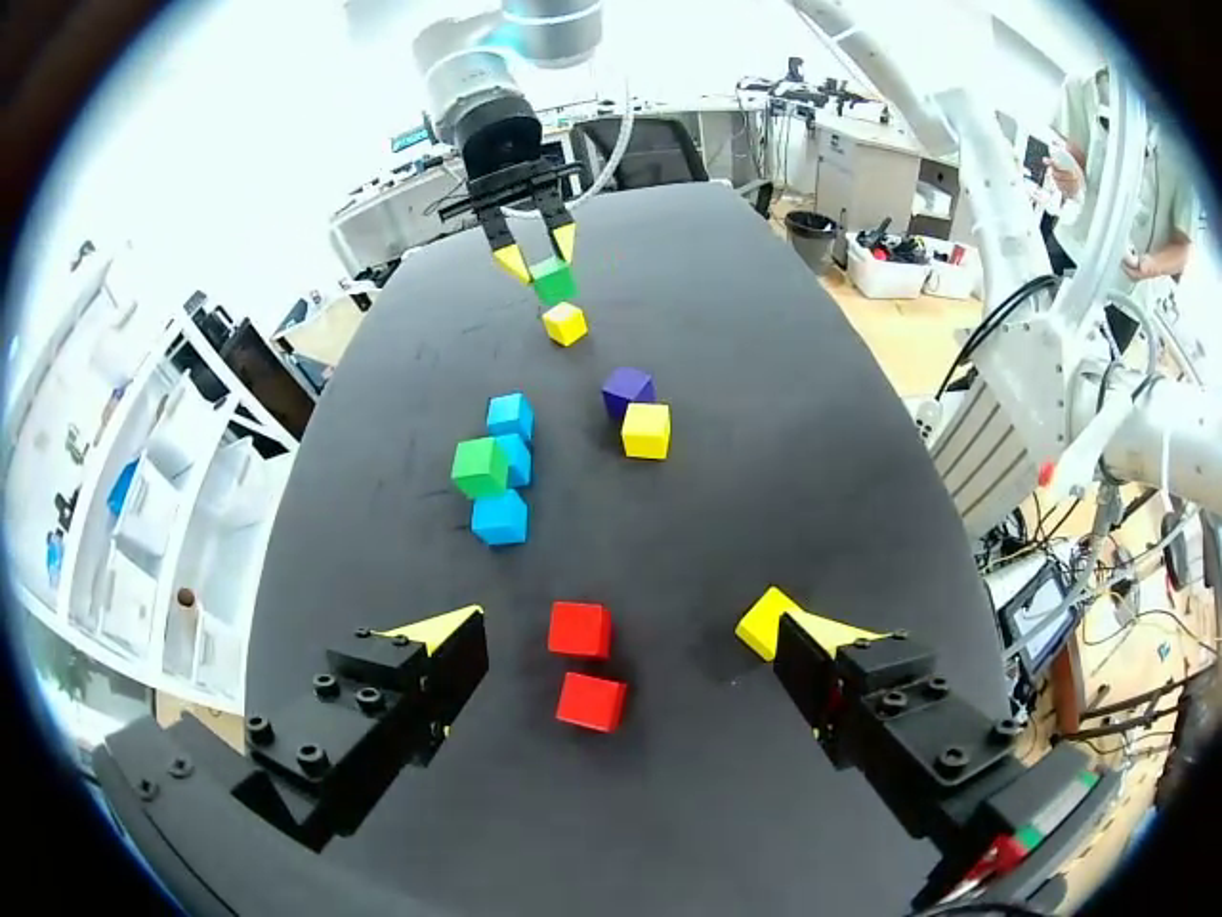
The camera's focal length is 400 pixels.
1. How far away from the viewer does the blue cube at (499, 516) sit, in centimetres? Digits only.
26.6
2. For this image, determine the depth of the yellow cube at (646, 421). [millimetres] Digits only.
292
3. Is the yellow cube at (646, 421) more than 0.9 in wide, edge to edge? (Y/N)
Y
